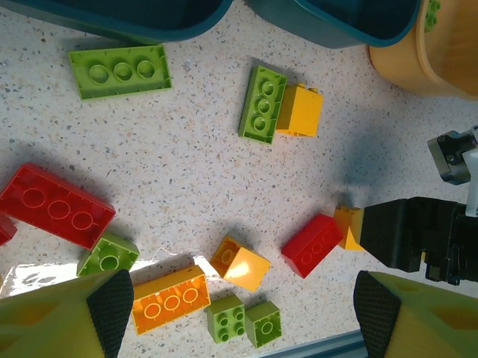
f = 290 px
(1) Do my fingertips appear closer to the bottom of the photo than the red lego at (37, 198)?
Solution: yes
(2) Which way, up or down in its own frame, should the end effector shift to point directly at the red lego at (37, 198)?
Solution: down
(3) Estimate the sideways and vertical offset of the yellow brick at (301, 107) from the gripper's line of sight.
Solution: 2.0 in right, 0.5 in up
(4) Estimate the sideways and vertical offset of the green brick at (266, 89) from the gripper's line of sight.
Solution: 0.8 in right, 1.0 in up
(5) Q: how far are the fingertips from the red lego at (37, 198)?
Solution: ~6.3 in
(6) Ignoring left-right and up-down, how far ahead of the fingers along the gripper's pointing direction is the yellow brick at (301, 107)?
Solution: ~7.4 in
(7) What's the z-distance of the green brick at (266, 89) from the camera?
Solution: ~10.3 in
